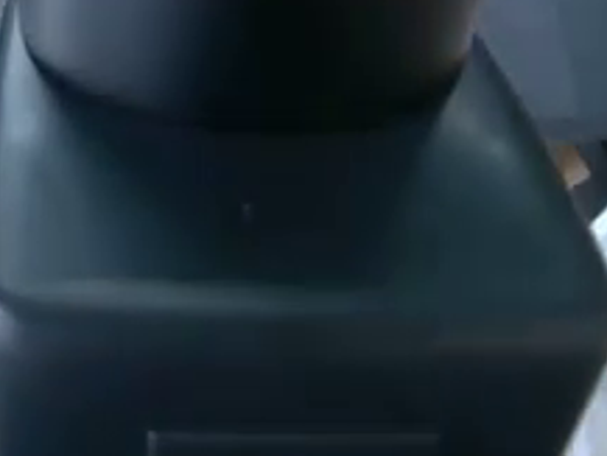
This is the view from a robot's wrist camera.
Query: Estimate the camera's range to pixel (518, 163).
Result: 6.5cm
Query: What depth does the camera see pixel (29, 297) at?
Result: 4.9cm
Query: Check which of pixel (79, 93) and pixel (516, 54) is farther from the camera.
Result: pixel (516, 54)
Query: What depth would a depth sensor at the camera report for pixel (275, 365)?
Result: 5.2cm
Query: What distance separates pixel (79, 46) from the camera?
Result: 6.1cm
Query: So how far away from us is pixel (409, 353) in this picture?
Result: 5.3cm
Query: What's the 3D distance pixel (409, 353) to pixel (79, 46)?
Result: 3.0cm
